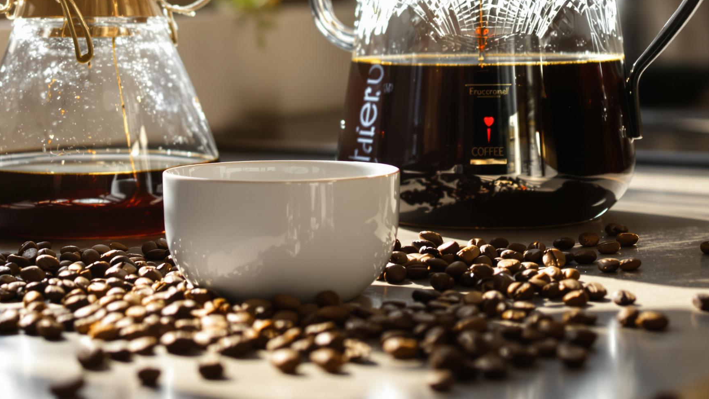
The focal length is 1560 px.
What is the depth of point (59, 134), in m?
0.76
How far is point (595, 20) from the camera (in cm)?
76.8
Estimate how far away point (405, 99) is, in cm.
75.4
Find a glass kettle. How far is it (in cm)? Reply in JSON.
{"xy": [494, 7], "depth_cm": 75.4}
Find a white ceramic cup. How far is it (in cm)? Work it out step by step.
Position in the image: (281, 226)
Edge pixels: (165, 226), (395, 224)
Size in pixels = sqrt((395 - 165)^2 + (226 - 224)^2) = 230 px
Actual size: about 9.1 cm
Distance = focal length * actual size / size in pixels = 1560 * 9.1 / 230 = 61.7 cm
